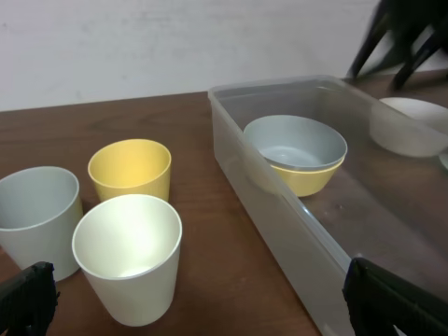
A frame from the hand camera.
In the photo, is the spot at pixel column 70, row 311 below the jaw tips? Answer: Yes
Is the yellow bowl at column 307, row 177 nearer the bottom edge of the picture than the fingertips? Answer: No
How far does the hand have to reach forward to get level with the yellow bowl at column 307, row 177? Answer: Around 21.5 cm
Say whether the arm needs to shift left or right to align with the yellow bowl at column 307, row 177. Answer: Right
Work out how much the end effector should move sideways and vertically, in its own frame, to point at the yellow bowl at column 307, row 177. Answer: Right: 12.1 cm, down: 7.8 cm
